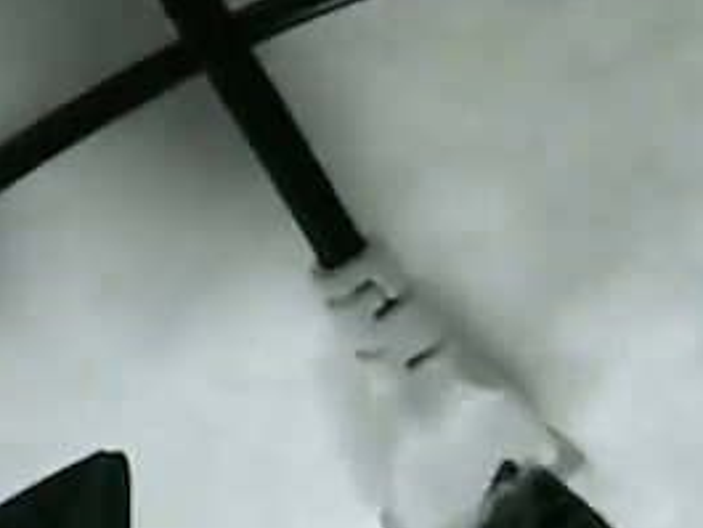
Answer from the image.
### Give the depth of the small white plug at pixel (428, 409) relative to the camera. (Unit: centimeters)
The small white plug at pixel (428, 409) appears at a camera distance of 16 centimeters.

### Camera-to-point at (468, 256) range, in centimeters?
The camera is separated from the point at (468, 256) by 15 centimeters.

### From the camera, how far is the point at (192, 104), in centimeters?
In camera coordinates, the point at (192, 104) has a depth of 13 centimeters.

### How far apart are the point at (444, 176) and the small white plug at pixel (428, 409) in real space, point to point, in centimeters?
Measured in 3D, the distance from the point at (444, 176) to the small white plug at pixel (428, 409) is 3 centimeters.

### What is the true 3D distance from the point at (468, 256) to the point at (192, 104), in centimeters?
Measured point to point, the point at (468, 256) and the point at (192, 104) are 4 centimeters apart.

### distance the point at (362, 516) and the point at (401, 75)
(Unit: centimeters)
The real-world distance between the point at (362, 516) and the point at (401, 75) is approximately 6 centimeters.

